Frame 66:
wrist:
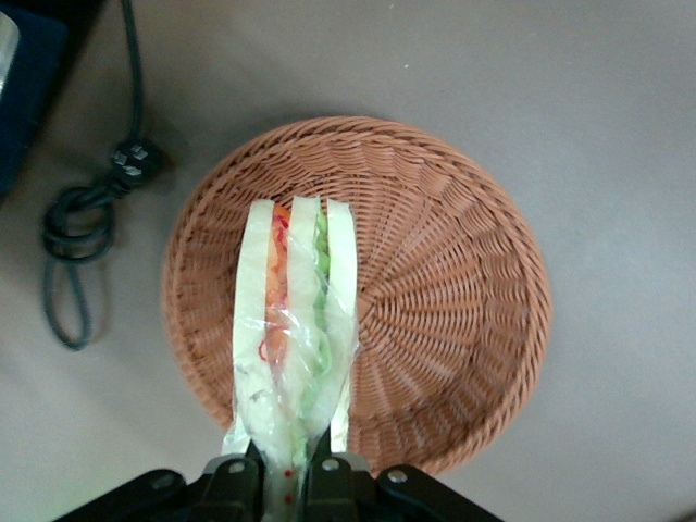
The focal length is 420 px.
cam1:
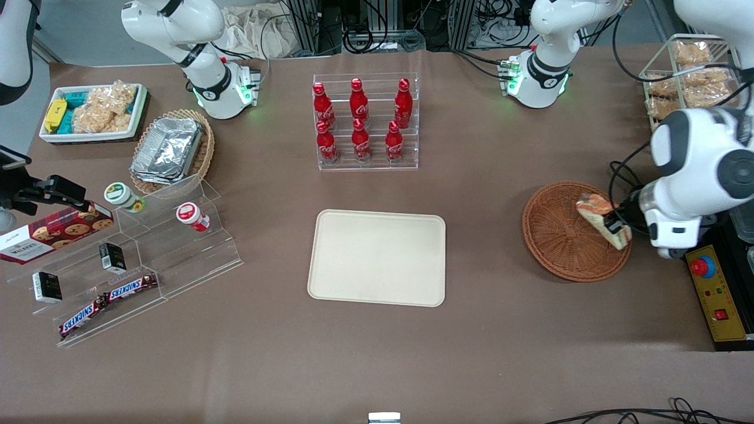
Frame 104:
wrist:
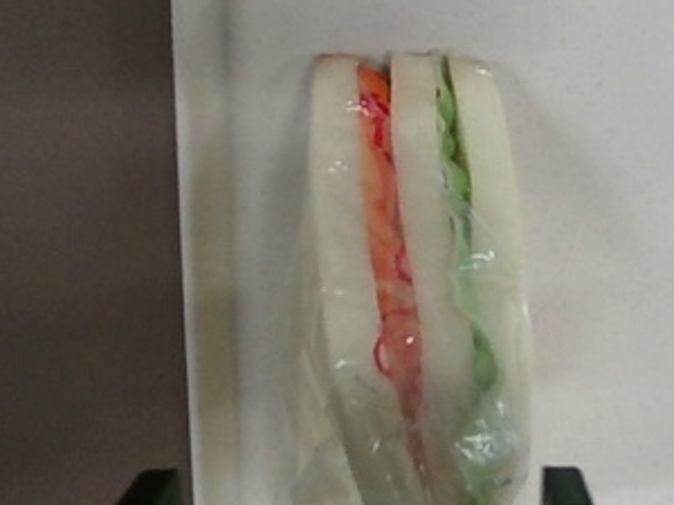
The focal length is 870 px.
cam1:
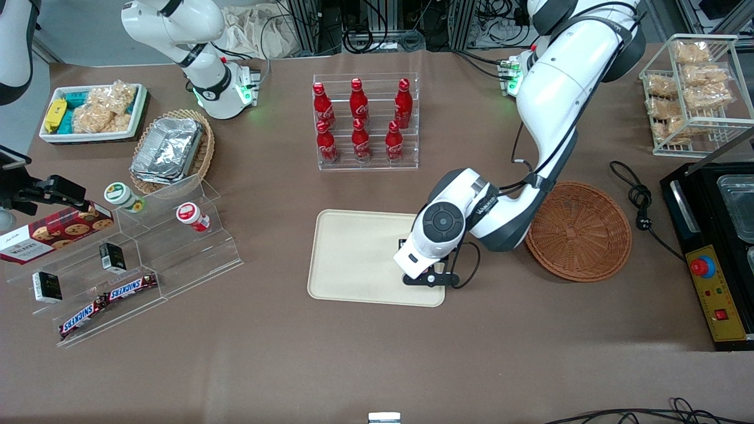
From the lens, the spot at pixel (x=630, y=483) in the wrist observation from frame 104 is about 27.4 centimetres away.
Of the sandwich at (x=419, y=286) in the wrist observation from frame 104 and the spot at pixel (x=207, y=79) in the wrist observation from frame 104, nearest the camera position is the sandwich at (x=419, y=286) in the wrist observation from frame 104.
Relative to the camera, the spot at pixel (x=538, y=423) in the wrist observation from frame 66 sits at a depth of 37.3 centimetres.
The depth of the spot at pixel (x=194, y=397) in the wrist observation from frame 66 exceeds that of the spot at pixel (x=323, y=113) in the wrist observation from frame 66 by 8.8 centimetres.
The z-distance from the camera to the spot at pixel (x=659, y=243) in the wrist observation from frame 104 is 24.3 centimetres.
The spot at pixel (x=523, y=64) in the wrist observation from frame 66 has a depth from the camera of 30.2 centimetres.
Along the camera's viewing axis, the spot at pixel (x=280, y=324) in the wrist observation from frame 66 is 15.0 centimetres out.
